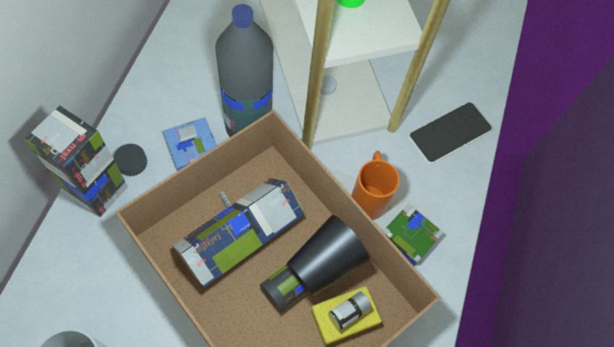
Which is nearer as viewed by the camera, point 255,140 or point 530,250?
point 255,140

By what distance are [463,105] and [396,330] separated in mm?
457

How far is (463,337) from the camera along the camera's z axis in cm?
160.8

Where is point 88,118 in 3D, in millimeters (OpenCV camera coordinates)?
(-420, -105, 1111)

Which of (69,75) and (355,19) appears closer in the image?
(355,19)

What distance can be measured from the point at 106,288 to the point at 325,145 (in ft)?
1.486

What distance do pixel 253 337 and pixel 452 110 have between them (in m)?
0.567

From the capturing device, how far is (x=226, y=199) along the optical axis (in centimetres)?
99.7

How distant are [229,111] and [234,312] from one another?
1.089 feet

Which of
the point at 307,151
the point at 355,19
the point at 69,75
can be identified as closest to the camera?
the point at 355,19

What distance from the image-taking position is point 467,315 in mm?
1636

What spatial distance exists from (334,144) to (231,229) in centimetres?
28.4

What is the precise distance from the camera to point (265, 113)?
990mm

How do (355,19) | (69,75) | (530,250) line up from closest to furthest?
(355,19) → (69,75) → (530,250)

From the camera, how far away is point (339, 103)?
1.096m

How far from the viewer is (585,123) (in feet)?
4.706

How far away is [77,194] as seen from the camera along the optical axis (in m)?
0.939

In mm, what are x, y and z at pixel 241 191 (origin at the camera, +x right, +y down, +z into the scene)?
(-116, 33, 1020)

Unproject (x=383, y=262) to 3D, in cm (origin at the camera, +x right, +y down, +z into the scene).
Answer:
(12.4, 14.4, 94.0)

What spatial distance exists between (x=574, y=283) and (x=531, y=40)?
1.157 meters

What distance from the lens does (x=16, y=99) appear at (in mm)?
870

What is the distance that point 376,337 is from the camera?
926mm
